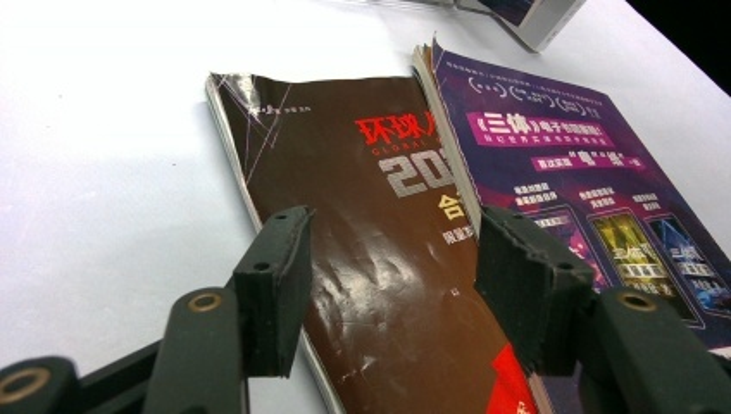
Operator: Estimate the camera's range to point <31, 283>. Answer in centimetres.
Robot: 11.7 centimetres
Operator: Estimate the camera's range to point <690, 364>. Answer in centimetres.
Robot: 5.1 centimetres
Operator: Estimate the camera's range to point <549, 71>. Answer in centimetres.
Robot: 32.1 centimetres
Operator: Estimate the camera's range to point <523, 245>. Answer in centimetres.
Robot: 8.1 centimetres
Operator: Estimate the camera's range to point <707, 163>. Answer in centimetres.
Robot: 32.0 centimetres
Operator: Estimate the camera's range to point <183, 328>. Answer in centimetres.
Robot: 6.1 centimetres
